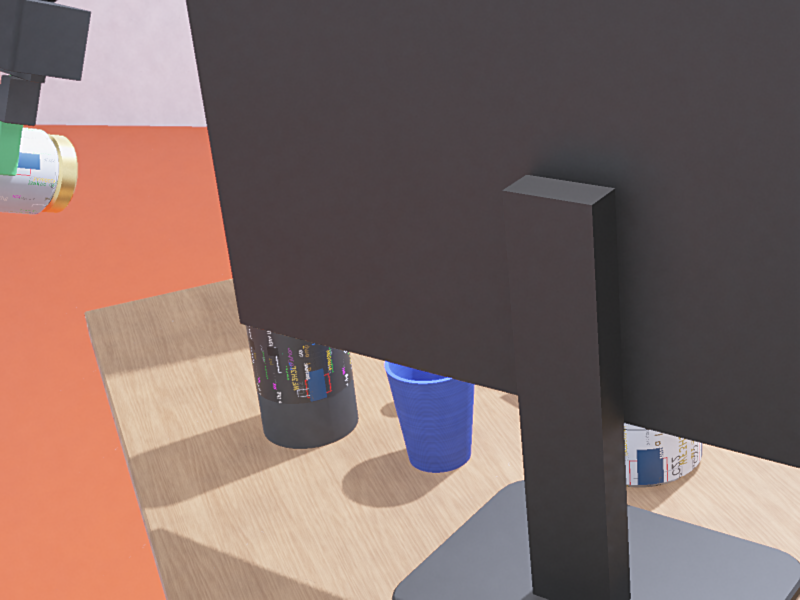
Quick one: depth of the jar at x=40, y=175?
101.2cm
Between the jar at x=40, y=175 and the cup at x=433, y=417, what's the distance?
33.0cm
So how far away from us is the surface at x=343, y=391 in this picture?
108.0cm
I want to know how far the surface at x=343, y=391 is from the surface at x=49, y=219.
322.7cm
Does the surface at x=49, y=219 lie farther from the camera than the cup at x=433, y=417? Reply YES or NO.
YES
Does the camera see the surface at x=253, y=382 at a greater distance than the surface at x=702, y=490? Reply YES or NO.
YES
Q: distance between the surface at x=253, y=382 and the surface at x=469, y=518?
29.5cm
Distance of the surface at x=792, y=476 from the lens?
98.4cm
